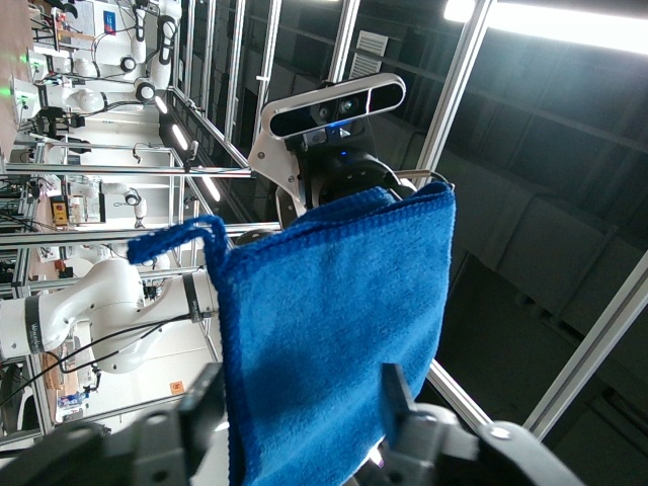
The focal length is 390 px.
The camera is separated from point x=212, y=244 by 0.11 meters.
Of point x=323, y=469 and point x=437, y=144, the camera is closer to point x=323, y=469.
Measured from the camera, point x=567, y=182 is 2.38 meters away.
